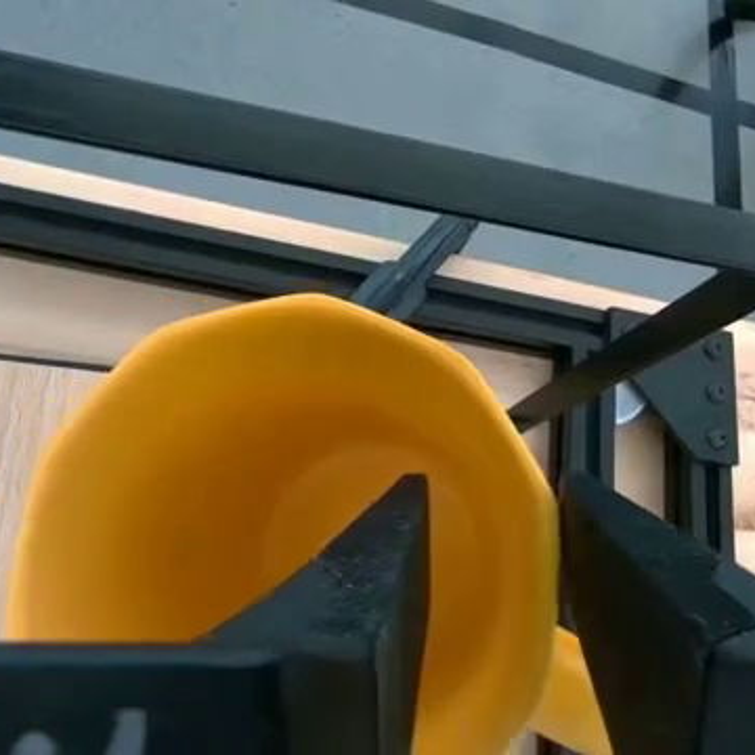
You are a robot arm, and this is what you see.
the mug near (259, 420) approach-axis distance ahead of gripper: 0.015 metres
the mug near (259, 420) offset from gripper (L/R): Left by 0.043 metres
